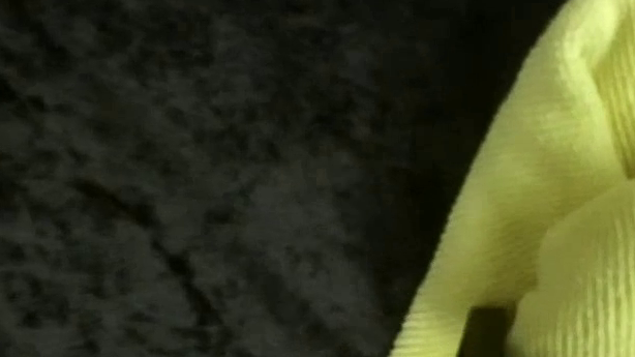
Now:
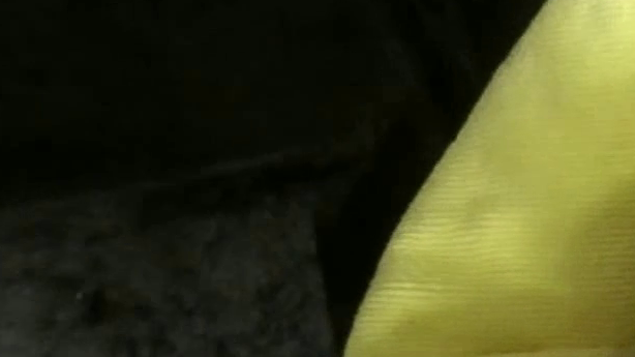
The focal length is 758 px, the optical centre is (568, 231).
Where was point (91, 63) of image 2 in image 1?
[273, 337]
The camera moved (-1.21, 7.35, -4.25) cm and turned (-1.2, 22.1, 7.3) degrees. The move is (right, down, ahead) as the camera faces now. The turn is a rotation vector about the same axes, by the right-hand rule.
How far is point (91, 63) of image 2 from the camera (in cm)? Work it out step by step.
Same point in image 1: (273, 337)
Lens distortion: small
With the camera's turn undone = (273, 337) rotated by (1.2, -22.1, -7.3) degrees = (-123, 416)
Shift in y = 416 - 63 = 353 px
Pixels from centre = 416 - 231 = 185 px
Depth = (focal length × move down - pixels from centre × move ahead) / shift = (758 × 7.35 - 185 × (-4.25)) / 353 = (5571.3 - (-786.25)) / 353 = 6357.55 / 353 = 18.0 cm
